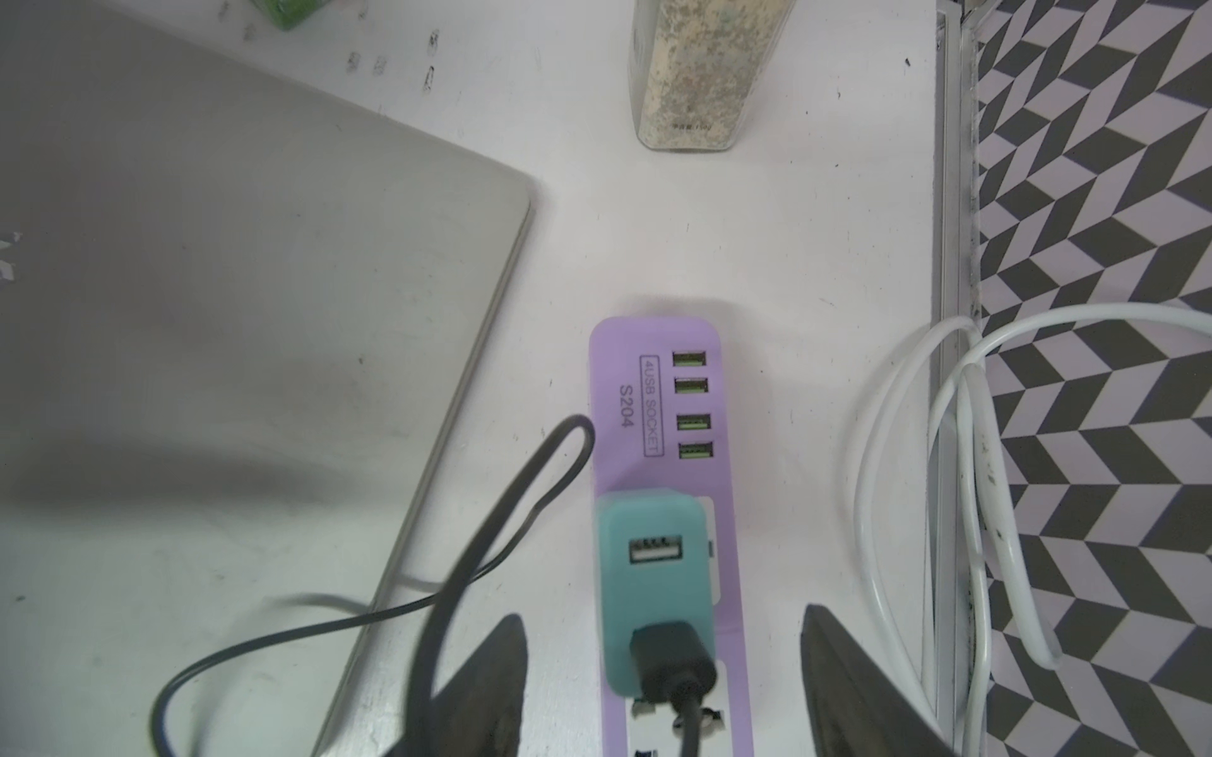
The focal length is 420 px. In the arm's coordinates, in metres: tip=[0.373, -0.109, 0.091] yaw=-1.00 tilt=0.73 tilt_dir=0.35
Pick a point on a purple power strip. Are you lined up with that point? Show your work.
Purple power strip: at (637, 405)
Where the gripper would land, going straight down: (603, 578)
Error right in the image ~ 0.006 m
Error up in the image ~ 0.059 m
Image right, in the arm's axes = (cos(yaw), sin(yaw)) = (cos(-1.00), sin(-1.00)) = (0.540, -0.841)
Image up, in the arm's axes = (-sin(yaw), cos(yaw)) = (0.841, 0.540)
Move = error right * image right + error up * image up = 0.006 * (0.540, -0.841) + 0.059 * (0.841, 0.540) = (0.053, 0.027) m
New position = tip + move = (0.373, -0.109) + (0.053, 0.027) = (0.426, -0.082) m
Distance to move = sqrt(0.053**2 + 0.027**2) = 0.059 m
Lined up (within 0.02 m)? 0.059 >= 0.02, so no
